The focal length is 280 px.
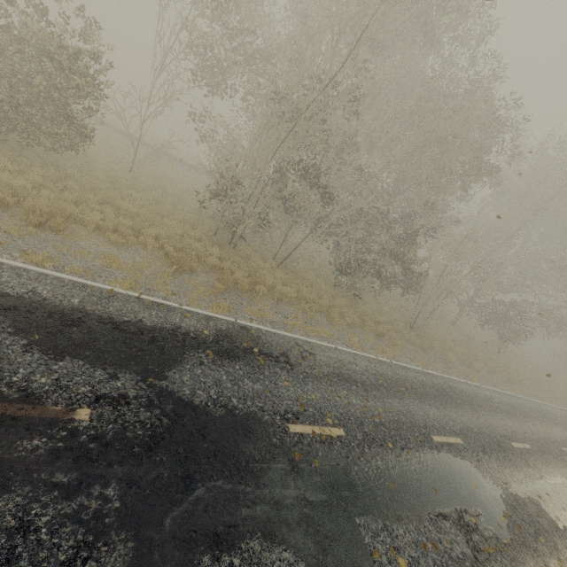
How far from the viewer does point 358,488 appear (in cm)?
528

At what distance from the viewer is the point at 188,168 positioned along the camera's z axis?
1098 inches

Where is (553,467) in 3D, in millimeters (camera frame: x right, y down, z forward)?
(9984, 6804, 10492)

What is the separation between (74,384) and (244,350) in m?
3.70

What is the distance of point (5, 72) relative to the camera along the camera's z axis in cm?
1009

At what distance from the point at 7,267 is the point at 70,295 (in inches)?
51.2

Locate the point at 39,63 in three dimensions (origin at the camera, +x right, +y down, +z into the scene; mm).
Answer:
(-8320, -7505, 9664)

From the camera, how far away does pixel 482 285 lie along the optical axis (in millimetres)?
20859

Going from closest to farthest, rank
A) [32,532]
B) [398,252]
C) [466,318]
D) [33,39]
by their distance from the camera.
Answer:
[32,532]
[33,39]
[398,252]
[466,318]

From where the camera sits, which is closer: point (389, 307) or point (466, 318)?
point (389, 307)

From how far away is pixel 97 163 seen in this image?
14.8 metres

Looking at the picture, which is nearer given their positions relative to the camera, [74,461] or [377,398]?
[74,461]

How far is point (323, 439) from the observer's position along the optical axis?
586 cm

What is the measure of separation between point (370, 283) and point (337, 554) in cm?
1292

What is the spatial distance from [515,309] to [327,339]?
60.5 feet

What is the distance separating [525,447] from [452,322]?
18.1 metres

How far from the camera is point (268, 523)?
400 cm

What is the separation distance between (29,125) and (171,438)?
13.2 meters

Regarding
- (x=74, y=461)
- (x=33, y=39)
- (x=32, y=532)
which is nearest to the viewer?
(x=32, y=532)

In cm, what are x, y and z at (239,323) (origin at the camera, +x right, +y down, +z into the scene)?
(-130, 120, 841)

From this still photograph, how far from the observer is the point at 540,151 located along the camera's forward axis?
20.8 m

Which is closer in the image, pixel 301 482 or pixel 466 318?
pixel 301 482

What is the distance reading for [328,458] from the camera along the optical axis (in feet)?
18.1
